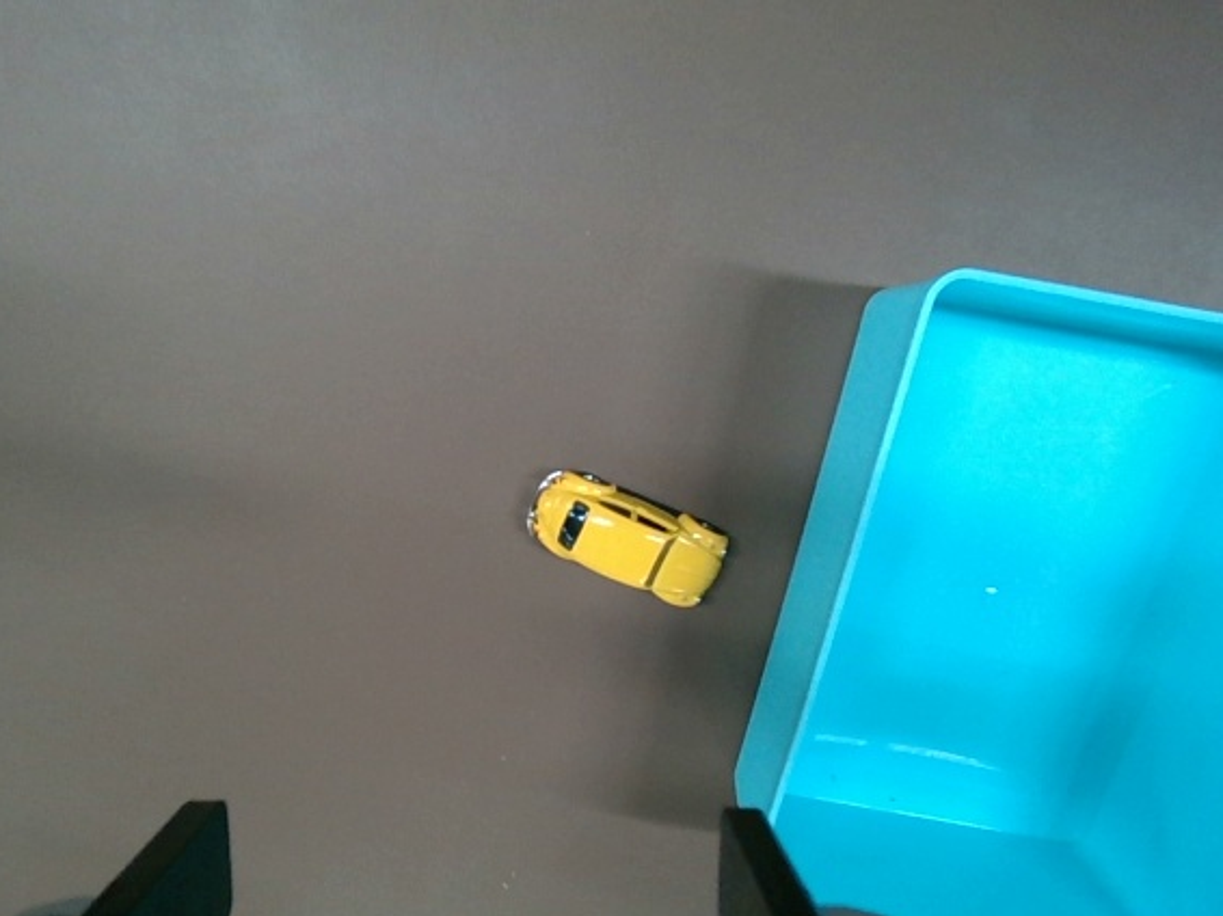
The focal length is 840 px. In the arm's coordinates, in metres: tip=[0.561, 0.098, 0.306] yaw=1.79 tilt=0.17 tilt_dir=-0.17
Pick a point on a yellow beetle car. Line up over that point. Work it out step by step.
Yellow beetle car: at (586, 519)
Going straight down, the gripper lands at: (547, 479)
Offset right in the image: about 0.022 m
Offset up in the image: about -0.016 m
Image right, in the arm's axes = (cos(yaw), sin(yaw)) = (cos(1.79), sin(1.79)) = (-0.217, 0.976)
Image up, in the arm's axes = (-sin(yaw), cos(yaw)) = (-0.976, -0.217)
Move = offset right * image right + offset up * image up = 0.022 * (-0.217, 0.976) + (-0.016) * (-0.976, -0.217) = (0.011, 0.025) m
Target = tip + move = (0.561, 0.098) + (0.011, 0.025) = (0.572, 0.123) m
Distance to move = sqrt(0.011^2 + 0.025^2) = 0.027 m
Already lined up (within 0.02 m)? 0.027 >= 0.02, so no
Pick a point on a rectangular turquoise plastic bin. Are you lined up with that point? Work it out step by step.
Rectangular turquoise plastic bin: at (979, 761)
Going straight down, the gripper lands at: (547, 479)
Offset right in the image: about 0.257 m
Offset up in the image: about -0.171 m
Image right, in the arm's axes = (cos(yaw), sin(yaw)) = (cos(1.79), sin(1.79)) = (-0.217, 0.976)
Image up, in the arm's axes = (-sin(yaw), cos(yaw)) = (-0.976, -0.217)
Move = offset right * image right + offset up * image up = 0.257 * (-0.217, 0.976) + (-0.171) * (-0.976, -0.217) = (0.111, 0.288) m
Target = tip + move = (0.561, 0.098) + (0.111, 0.288) = (0.672, 0.386) m
Distance to move = sqrt(0.111^2 + 0.288^2) = 0.309 m
Lined up (within 0.02 m)? 0.309 >= 0.02, so no
